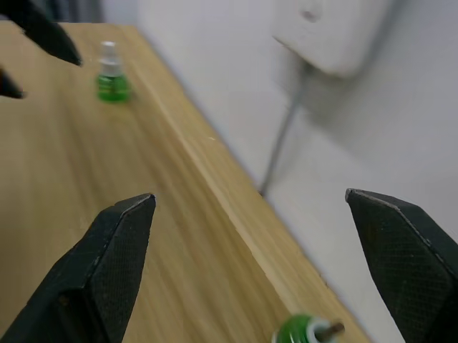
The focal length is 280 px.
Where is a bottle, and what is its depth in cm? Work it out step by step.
Location: (111, 81)
Edges: (109, 41), (114, 101)
Apparent size = sqrt((114 - 109)^2 + (101 - 41)^2) = 60 px
Physical size: about 7.9 cm
Distance = focal length * physical size / apparent size = 280 * 7.9 / 60 = 36.9 cm
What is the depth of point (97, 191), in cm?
30.3
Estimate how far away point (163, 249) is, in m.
0.275
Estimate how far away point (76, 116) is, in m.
0.370
